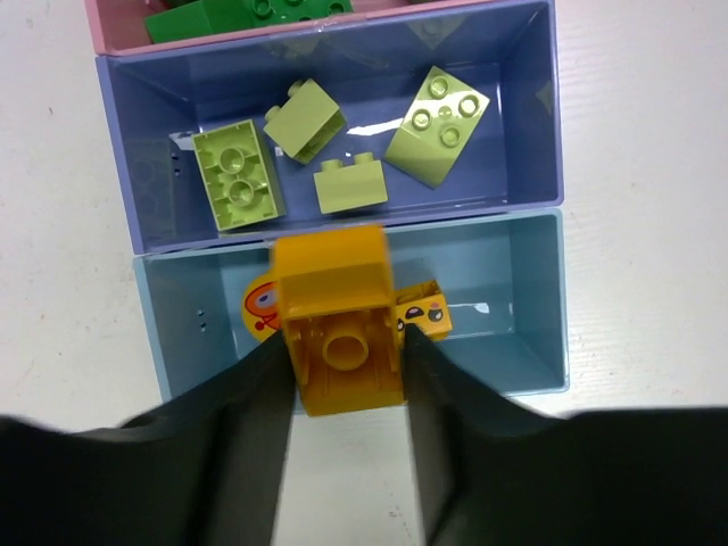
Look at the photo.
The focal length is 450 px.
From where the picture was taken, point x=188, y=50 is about 16.4 cm away.
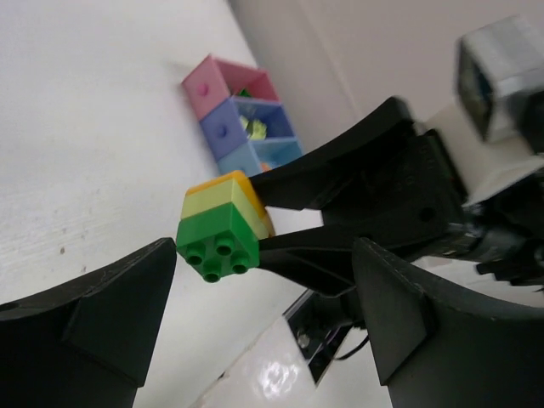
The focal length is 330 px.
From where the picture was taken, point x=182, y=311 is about 39.6 cm away.
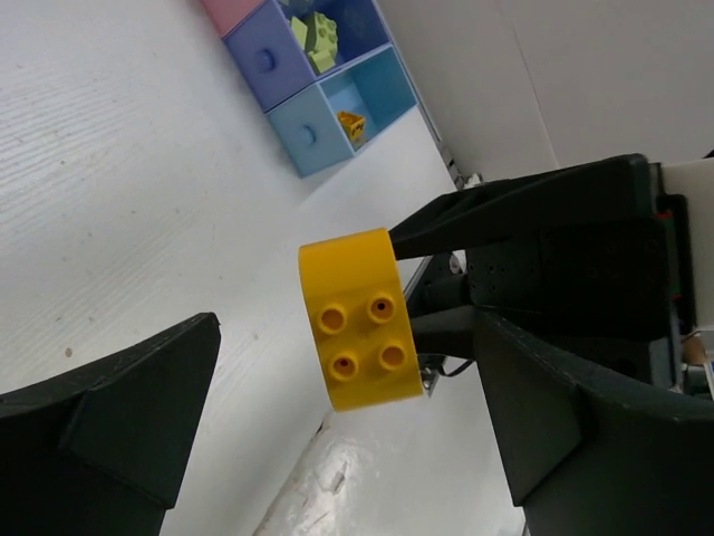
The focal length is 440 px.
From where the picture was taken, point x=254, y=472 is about 36.5 cm away.
